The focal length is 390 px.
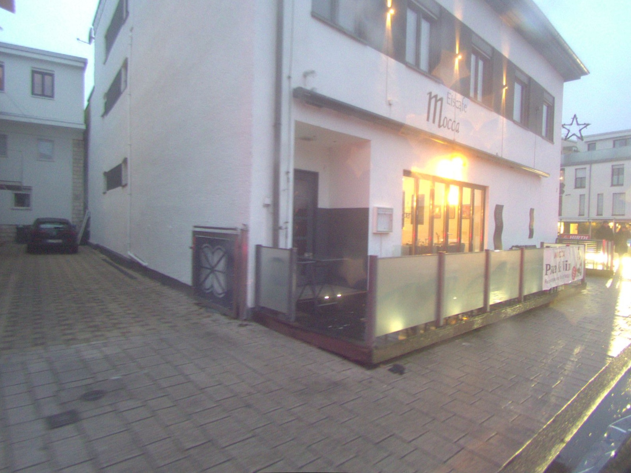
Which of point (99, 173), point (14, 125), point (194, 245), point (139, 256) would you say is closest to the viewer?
point (194, 245)

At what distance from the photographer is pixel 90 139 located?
2053 centimetres

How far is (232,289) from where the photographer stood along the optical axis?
5.84 metres

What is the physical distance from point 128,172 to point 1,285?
5.10m

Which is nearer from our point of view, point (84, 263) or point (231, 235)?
point (231, 235)

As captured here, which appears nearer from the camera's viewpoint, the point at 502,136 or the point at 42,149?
the point at 502,136

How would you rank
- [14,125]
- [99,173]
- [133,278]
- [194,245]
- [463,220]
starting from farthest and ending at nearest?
[14,125], [99,173], [463,220], [133,278], [194,245]

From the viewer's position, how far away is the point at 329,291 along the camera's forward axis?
721 cm

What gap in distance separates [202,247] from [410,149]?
4637 mm

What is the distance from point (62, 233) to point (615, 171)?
174 ft

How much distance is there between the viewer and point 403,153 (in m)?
8.11

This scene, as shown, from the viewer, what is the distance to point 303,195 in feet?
28.7

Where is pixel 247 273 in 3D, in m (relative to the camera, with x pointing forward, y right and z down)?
(5.57, -0.97, 0.51)

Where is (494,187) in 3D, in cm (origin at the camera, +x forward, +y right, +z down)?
(1134, 513, -137)

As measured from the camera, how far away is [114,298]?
23.0 ft

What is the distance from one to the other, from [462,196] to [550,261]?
2982mm

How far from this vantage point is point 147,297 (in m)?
7.46

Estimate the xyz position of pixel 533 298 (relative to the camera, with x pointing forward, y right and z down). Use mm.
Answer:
(7055, 3871, 1059)

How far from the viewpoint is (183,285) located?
802 centimetres

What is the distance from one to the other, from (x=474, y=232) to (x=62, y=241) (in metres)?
15.7

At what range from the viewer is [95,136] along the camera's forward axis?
18.9 metres

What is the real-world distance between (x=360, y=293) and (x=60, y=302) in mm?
5343

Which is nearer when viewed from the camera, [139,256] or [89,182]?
[139,256]
